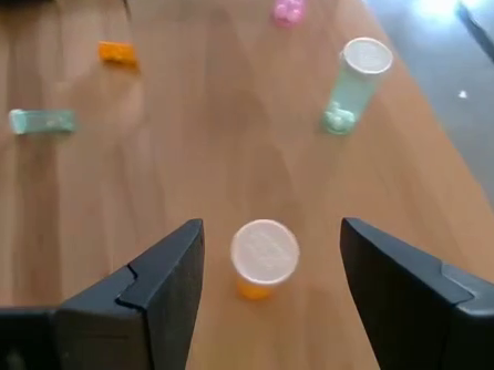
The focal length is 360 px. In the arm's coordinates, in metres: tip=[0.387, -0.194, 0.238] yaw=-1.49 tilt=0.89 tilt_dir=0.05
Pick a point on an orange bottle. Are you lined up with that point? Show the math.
Orange bottle: at (265, 258)
Spot straight below the gripper: (267, 265)
Error right in the picture ≈ -0.001 m
Error up in the picture ≈ 0.003 m
Picture right, in the arm's axes = (cos(yaw), sin(yaw)) = (cos(-1.49), sin(-1.49)) = (0.081, -0.997)
Picture up, in the arm's axes = (-sin(yaw), cos(yaw)) = (0.997, 0.081)
Move = error right * picture right + error up * picture up = -0.001 * (0.081, -0.997) + 0.003 * (0.997, 0.081) = (0.003, 0.001) m
Goal = tip + move = (0.387, -0.194) + (0.003, 0.001) = (0.390, -0.193) m
Length of the move = sqrt(0.003^2 + 0.001^2) = 0.003 m
Lined up (within 0.02 m)? 0.003 < 0.02, so yes
